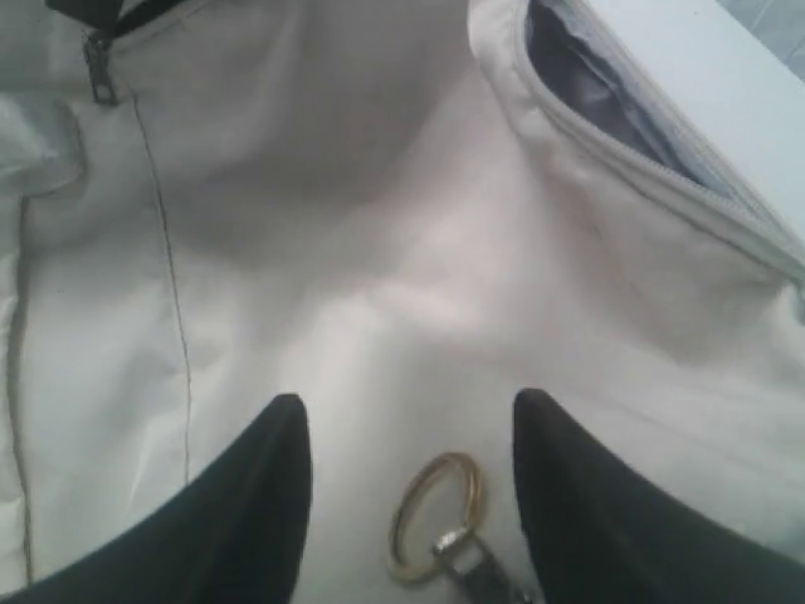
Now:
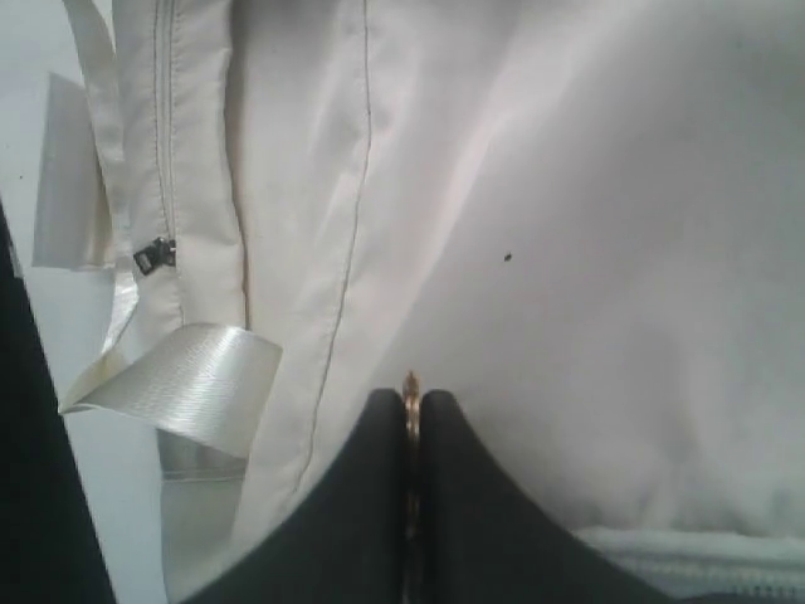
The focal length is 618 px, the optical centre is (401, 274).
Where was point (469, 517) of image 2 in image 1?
on the gripper
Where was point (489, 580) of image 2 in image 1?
on the gripper
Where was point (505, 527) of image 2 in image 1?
on the gripper
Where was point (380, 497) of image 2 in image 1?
on the gripper
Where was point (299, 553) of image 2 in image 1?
on the gripper
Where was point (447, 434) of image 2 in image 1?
on the gripper
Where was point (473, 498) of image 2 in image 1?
on the gripper
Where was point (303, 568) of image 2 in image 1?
on the gripper
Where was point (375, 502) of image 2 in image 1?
on the gripper
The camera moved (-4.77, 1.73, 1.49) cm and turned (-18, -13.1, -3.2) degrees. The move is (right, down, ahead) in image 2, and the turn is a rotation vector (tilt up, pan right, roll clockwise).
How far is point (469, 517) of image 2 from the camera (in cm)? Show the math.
Match in image 1: it moves with the camera, so can't triangulate
Depth: about 7.5 cm
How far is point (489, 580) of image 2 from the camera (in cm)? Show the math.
Match in image 1: it moves with the camera, so can't triangulate
Depth: about 6.2 cm
